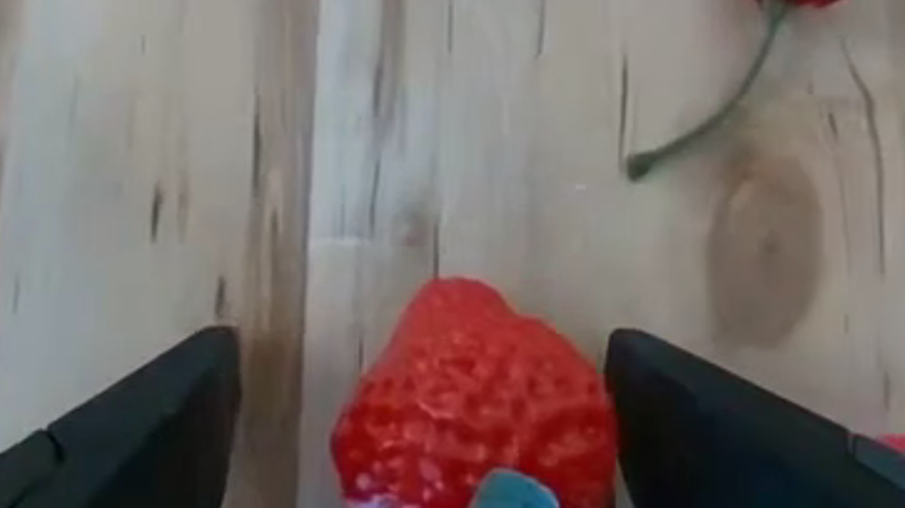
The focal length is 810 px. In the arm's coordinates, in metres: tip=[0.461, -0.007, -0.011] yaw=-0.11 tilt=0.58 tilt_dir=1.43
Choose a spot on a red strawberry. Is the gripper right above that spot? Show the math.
Red strawberry: at (469, 417)
Going straight down, the gripper lands at: (437, 371)
Error right in the image ≈ 0.001 m
Error up in the image ≈ -0.006 m
Image right, in the arm's axes = (cos(yaw), sin(yaw)) = (cos(-0.11), sin(-0.11)) = (0.994, -0.110)
Image up, in the arm's axes = (-sin(yaw), cos(yaw)) = (0.110, 0.994)
Move = error right * image right + error up * image up = 0.001 * (0.994, -0.110) + (-0.006) * (0.110, 0.994) = (0.000, -0.006) m
Target = tip + move = (0.461, -0.007) + (0.000, -0.006) = (0.461, -0.013) m
Length of the move = sqrt(0.000^2 + (-0.006)^2) = 0.006 m
Lined up (within 0.02 m)? 0.006 < 0.02, so yes
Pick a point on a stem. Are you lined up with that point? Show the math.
Stem: at (774, 43)
Going straight down, the gripper lands at: (437, 371)
Error right in the image ≈ 0.053 m
Error up in the image ≈ 0.049 m
Image right, in the arm's axes = (cos(yaw), sin(yaw)) = (cos(-0.11), sin(-0.11)) = (0.994, -0.110)
Image up, in the arm's axes = (-sin(yaw), cos(yaw)) = (0.110, 0.994)
Move = error right * image right + error up * image up = 0.053 * (0.994, -0.110) + 0.049 * (0.110, 0.994) = (0.058, 0.043) m
Target = tip + move = (0.461, -0.007) + (0.058, 0.043) = (0.519, 0.036) m
Length of the move = sqrt(0.058^2 + 0.043^2) = 0.072 m
Lined up (within 0.02 m)? 0.072 >= 0.02, so no
